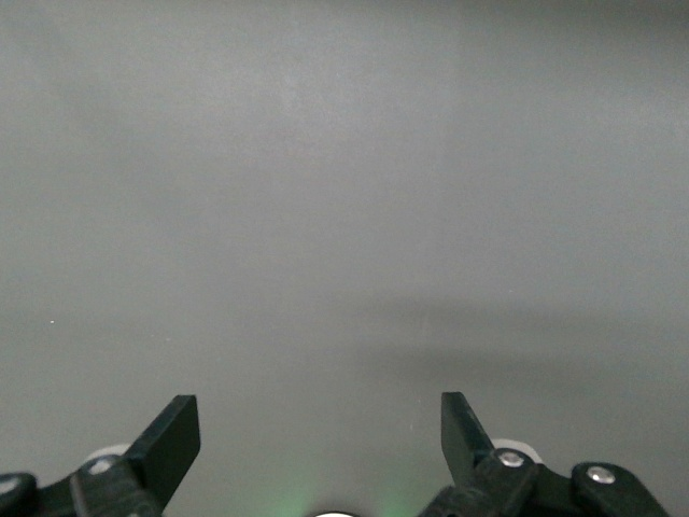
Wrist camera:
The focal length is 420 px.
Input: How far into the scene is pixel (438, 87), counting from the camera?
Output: 528 mm
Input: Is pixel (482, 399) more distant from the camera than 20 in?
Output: Yep
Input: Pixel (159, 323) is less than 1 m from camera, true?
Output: Yep
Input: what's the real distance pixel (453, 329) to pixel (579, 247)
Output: 200 mm
